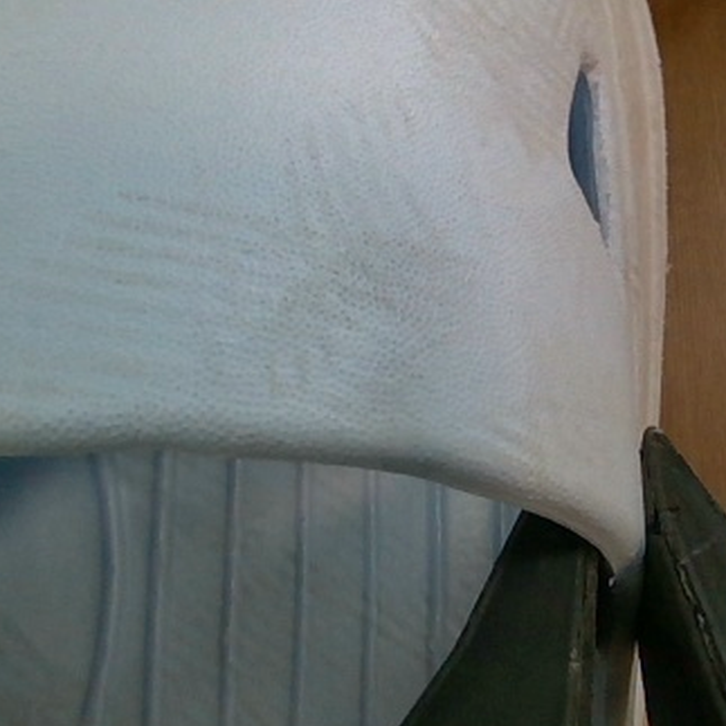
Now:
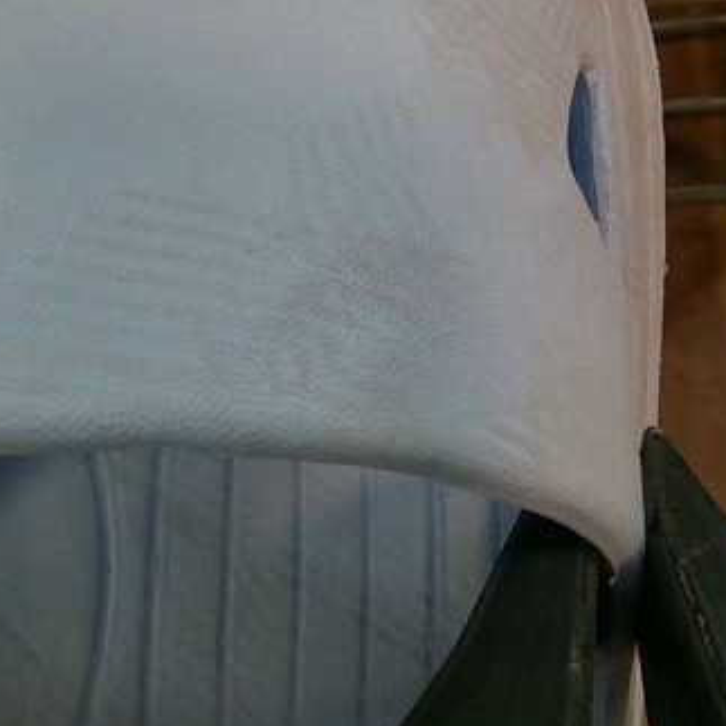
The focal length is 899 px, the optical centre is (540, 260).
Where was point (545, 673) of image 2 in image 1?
on the gripper
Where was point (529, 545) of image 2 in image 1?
on the gripper
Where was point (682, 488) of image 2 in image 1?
on the gripper
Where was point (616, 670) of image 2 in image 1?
on the gripper
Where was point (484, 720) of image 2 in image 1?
on the gripper
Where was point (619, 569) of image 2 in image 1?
on the gripper
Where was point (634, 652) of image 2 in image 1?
on the gripper
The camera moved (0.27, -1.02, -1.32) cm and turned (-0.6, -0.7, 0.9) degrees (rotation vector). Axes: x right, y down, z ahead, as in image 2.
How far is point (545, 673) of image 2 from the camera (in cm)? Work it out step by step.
Same point in image 1: it moves with the camera, so can't triangulate
Depth ≈ 6.3 cm
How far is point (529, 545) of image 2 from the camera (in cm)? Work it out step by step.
Same point in image 1: it moves with the camera, so can't triangulate
Depth ≈ 7.4 cm
